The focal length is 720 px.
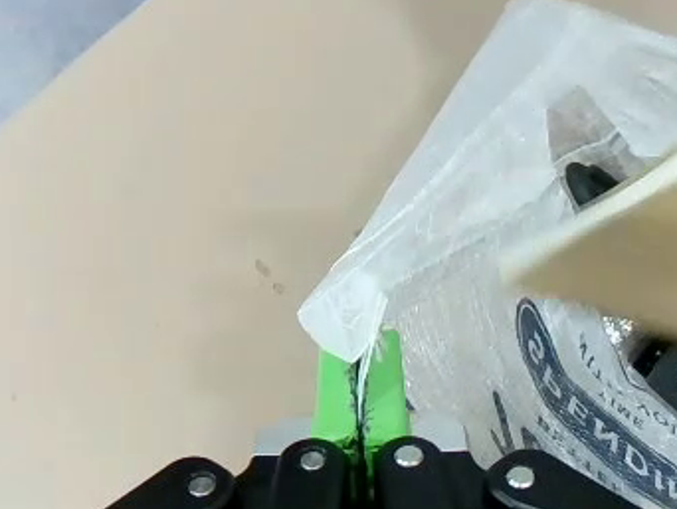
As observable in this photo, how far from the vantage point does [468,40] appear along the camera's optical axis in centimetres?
36.3

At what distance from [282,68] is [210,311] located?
0.140 m

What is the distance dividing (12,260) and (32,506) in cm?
16.3

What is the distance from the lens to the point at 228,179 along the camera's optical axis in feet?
1.285

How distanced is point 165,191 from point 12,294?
0.413ft

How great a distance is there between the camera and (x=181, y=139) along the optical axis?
395 mm

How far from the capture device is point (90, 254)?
0.410 m

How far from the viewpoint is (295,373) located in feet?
1.285

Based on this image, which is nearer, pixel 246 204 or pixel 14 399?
pixel 246 204

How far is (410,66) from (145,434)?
261mm

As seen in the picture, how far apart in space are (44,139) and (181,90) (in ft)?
0.313

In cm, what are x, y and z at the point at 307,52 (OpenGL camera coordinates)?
(-1.7, 10.9, -37.9)

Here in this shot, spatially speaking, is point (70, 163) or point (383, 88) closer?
point (383, 88)

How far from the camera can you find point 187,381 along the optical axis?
0.404 m

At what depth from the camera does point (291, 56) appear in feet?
1.249

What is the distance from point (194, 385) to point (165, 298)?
5.3 centimetres

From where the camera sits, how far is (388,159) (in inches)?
14.78

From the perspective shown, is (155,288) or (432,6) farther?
(155,288)

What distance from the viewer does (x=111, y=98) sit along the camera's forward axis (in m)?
0.401

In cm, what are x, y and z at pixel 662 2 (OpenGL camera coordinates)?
(17.4, 13.4, -34.3)

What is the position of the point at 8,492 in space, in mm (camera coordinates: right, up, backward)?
(-223, -162, -434)
